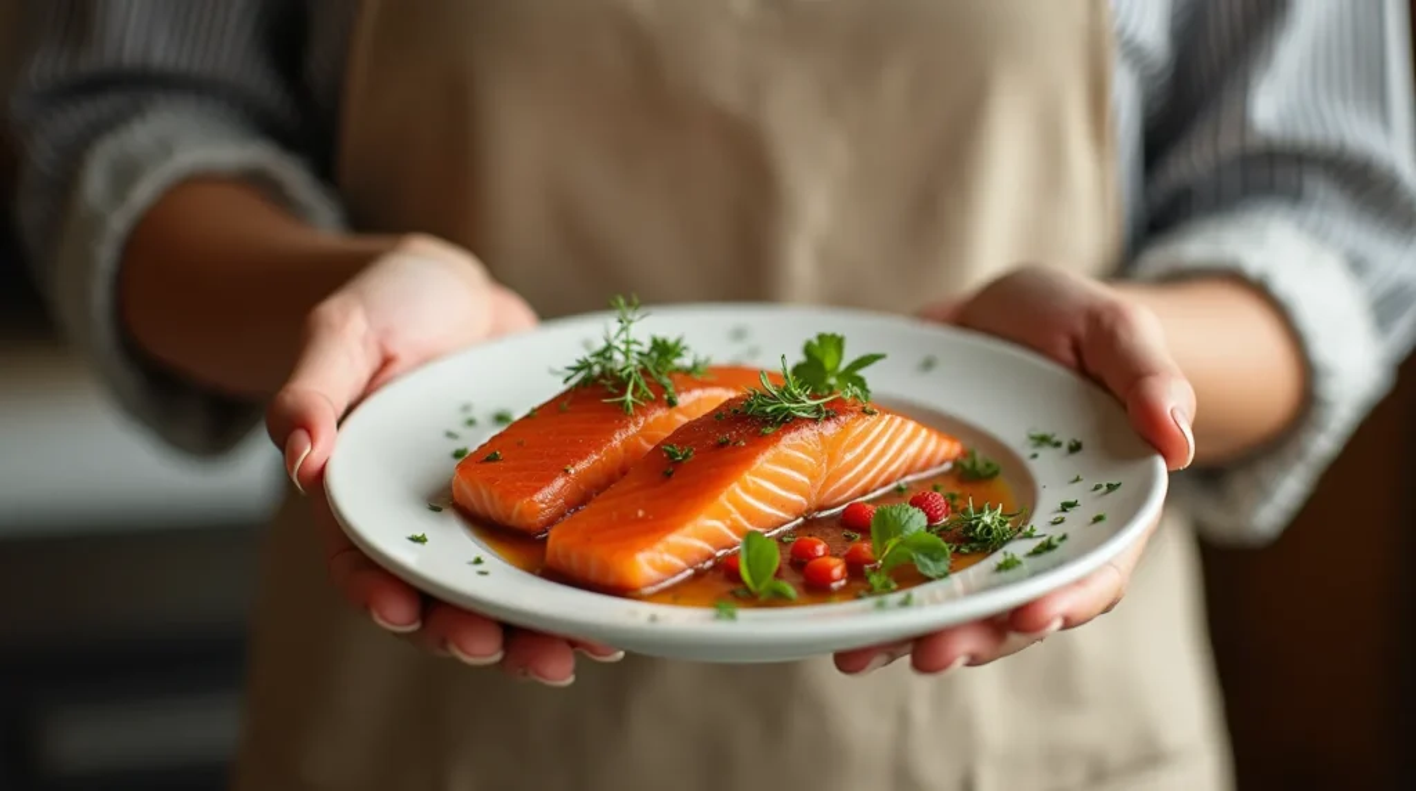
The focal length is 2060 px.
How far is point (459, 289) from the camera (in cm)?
68.8
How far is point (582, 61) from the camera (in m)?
0.74
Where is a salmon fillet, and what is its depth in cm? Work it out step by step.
Location: (734, 491)
Edges: (545, 556), (953, 437)
Size in pixels = sqrt((953 - 545)^2 + (556 - 437)^2) = 425 px
Physical size: about 13.0 cm
Distance = focal length * physical size / size in pixels = 2060 * 13.0 / 425 = 63.0 cm
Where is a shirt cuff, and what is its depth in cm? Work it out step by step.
Location: (105, 241)
Edges: (138, 419), (184, 105)
Size in pixels = sqrt((184 - 138)^2 + (419 - 105)^2) = 317 px
Physical size: about 11.9 cm
Distance = focal length * physical size / size in pixels = 2060 * 11.9 / 317 = 77.3 cm
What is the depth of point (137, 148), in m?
0.76
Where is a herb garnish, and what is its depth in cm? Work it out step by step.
Location: (634, 361)
Edges: (571, 364), (707, 361)
Size in pixels = sqrt((707 - 571)^2 + (364 - 361)^2) = 136 px
Physical size: about 4.5 cm
Distance = focal length * physical size / size in pixels = 2060 * 4.5 / 136 = 68.2 cm
